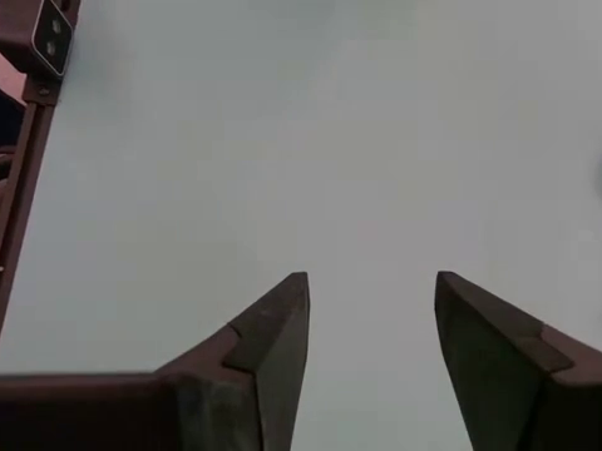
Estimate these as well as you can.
Is point x=322, y=286 farther from the camera than point x=261, y=427? Return a boolean. -> True
Work out how far point x=396, y=395 is from the camera's viewpoint. [inches] No need to be exact. -> 14
Taking depth into account, what's the distance between point x=196, y=355 and point x=396, y=395? [inches] No need to be exact. -> 13
From the camera's point of view, is point x=196, y=355 or point x=330, y=33 farther away? -> point x=330, y=33
How far off is point x=330, y=33 from point x=28, y=139? [inches] No need to be exact. -> 11
how far away is point x=127, y=288 from the camera in this shot
[inches] No need to be exact. -> 13
Find out if point x=28, y=139 is farther than 6 inches from the camera
Return a boolean. -> True
Estimate the distance that separates point x=322, y=286 and point x=127, y=288. [inches] No need to be exact. -> 6
